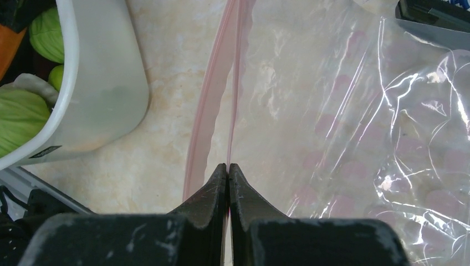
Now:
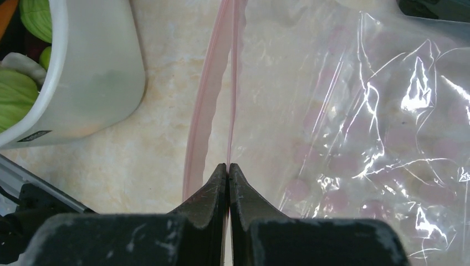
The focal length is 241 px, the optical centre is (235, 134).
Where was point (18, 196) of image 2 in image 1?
[26, 201]
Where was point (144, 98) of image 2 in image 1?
[152, 108]
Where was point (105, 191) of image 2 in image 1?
[112, 197]
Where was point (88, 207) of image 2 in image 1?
[95, 212]
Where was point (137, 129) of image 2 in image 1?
[145, 137]
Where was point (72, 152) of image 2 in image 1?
[81, 158]
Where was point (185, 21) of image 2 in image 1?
[194, 35]
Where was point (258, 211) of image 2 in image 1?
on the gripper
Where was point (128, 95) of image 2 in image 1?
[138, 105]
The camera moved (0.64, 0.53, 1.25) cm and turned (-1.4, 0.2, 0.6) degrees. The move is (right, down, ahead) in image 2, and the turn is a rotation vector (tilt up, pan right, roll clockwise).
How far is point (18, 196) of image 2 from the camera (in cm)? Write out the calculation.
Same point in image 1: (26, 201)
Lens distortion: small
With the camera's turn undone = (26, 201) rotated by (1.4, -0.2, -0.6) degrees = (27, 197)
Shift in x = 27 - 18 = 9 px, too small to triangulate
Estimated depth ≈ 44.8 cm
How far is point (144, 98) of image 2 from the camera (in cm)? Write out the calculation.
Same point in image 1: (152, 108)
Lens distortion: small
With the camera's turn undone = (152, 108) rotated by (1.4, -0.2, -0.6) degrees = (151, 103)
Shift in x = 151 - 144 = 7 px, too small to triangulate
Estimated depth ≈ 35.7 cm
